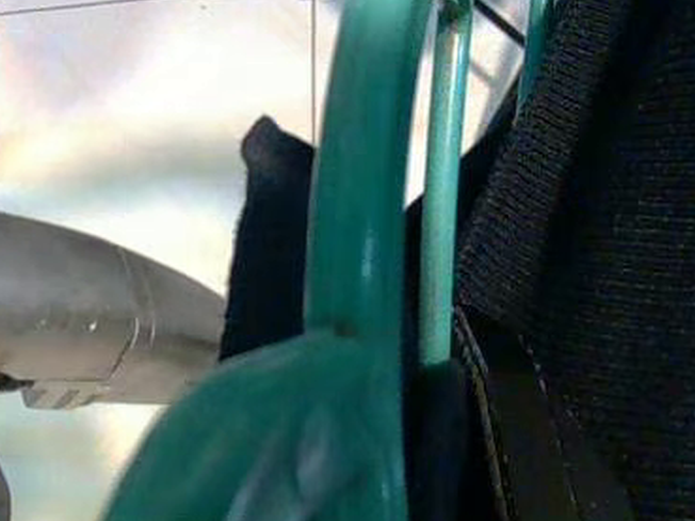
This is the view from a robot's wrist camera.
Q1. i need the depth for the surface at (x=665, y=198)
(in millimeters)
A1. 96

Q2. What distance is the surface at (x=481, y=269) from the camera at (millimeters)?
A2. 108

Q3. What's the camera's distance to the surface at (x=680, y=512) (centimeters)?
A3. 8.6

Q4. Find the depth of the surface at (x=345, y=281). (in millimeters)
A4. 62

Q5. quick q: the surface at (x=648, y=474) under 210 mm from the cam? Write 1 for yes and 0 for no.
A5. 1

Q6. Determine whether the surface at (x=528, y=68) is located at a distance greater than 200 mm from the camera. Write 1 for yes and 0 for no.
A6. 0

